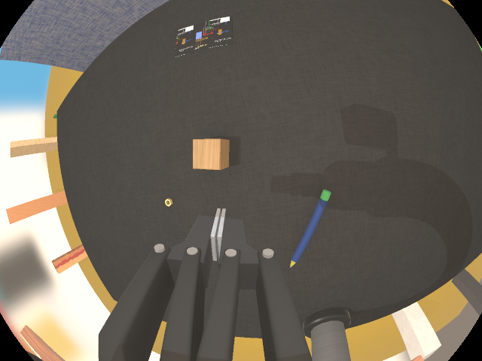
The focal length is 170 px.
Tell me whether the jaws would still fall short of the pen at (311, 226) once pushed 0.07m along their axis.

no

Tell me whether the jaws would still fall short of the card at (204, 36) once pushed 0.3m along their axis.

no

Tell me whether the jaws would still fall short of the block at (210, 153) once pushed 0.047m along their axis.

yes

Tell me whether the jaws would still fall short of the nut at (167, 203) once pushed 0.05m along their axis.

yes

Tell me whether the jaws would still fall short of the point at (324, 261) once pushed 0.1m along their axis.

no

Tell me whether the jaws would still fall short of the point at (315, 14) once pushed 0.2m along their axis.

no

